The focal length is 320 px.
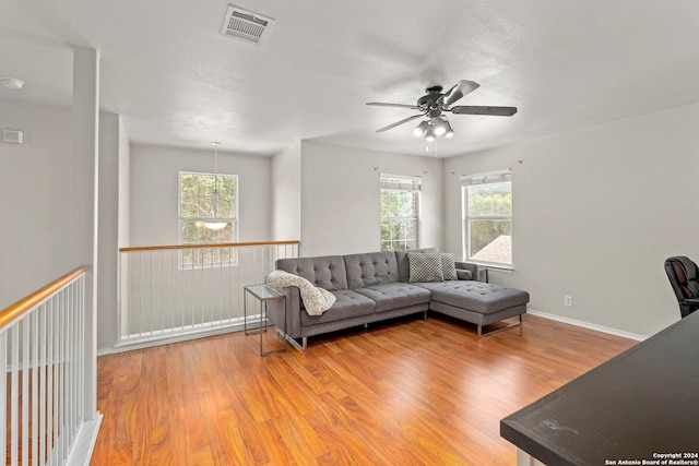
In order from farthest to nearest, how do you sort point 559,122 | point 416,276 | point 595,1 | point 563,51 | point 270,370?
point 416,276, point 559,122, point 270,370, point 563,51, point 595,1

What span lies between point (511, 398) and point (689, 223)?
2729 millimetres

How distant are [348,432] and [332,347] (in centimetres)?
140

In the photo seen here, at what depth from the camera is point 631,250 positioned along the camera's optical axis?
364 cm

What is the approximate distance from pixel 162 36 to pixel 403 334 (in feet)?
11.6

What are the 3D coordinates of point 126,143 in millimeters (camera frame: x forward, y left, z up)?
(4191, 2916, 1169)

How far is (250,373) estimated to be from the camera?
2.88m

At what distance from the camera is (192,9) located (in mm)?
1773

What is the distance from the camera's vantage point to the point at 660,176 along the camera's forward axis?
11.2 ft

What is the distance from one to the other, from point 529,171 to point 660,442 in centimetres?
467

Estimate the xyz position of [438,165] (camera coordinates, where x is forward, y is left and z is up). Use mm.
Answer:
(5938, -1646, 1252)

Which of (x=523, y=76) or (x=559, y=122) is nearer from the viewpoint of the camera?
(x=523, y=76)

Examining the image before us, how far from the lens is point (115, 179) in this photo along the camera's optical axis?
11.0 feet

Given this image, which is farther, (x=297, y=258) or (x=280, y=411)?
(x=297, y=258)

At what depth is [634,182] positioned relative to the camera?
3.61 meters

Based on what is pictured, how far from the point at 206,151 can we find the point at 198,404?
4.11 metres

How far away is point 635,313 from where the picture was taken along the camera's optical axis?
11.9 ft

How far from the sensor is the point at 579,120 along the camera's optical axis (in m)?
3.70

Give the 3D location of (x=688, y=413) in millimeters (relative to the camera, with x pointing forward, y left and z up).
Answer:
(638, -674, -358)

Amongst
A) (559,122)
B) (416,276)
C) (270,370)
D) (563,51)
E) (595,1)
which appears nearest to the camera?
(595,1)

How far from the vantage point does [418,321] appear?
430cm

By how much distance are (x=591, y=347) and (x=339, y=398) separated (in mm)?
2800

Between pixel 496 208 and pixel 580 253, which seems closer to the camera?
pixel 580 253
